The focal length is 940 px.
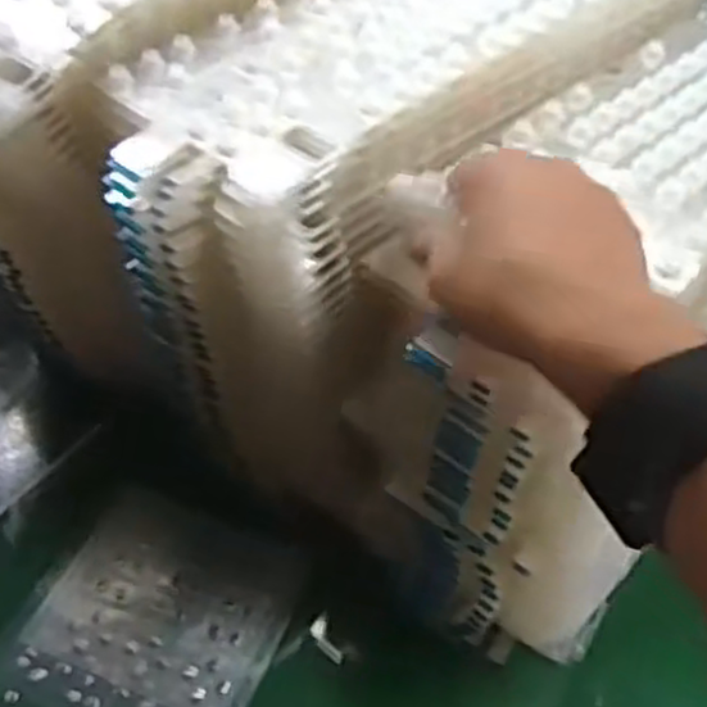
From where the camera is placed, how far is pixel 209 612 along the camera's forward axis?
18.33 inches

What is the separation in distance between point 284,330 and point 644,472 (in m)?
0.189

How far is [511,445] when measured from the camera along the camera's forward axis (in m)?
0.388

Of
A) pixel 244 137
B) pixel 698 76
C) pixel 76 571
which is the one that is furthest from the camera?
pixel 698 76

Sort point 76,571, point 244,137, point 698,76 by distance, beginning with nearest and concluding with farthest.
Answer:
point 244,137
point 76,571
point 698,76

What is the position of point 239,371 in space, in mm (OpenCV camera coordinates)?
(-52, 9, 427)

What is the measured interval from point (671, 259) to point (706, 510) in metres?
0.186

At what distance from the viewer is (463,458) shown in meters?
0.404

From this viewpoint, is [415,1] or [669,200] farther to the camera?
[415,1]

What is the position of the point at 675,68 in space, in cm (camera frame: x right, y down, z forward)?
(16.4, -14.4, 52.9)

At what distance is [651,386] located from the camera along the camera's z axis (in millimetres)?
272

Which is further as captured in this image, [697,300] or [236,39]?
[236,39]

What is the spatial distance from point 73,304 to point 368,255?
0.564 ft

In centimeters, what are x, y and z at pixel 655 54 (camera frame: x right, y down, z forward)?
(15.6, -15.4, 53.8)

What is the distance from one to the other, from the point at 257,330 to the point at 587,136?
185mm

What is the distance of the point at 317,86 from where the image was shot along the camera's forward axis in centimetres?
44.2

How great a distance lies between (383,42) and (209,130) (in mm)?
106

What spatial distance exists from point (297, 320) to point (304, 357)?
19mm

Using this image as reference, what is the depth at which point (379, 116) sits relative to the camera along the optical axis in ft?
1.389

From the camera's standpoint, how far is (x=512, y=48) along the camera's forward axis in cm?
48.6

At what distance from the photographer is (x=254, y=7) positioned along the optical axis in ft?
1.604

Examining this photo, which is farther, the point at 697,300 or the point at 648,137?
the point at 648,137

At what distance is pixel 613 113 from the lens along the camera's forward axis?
1.608 ft
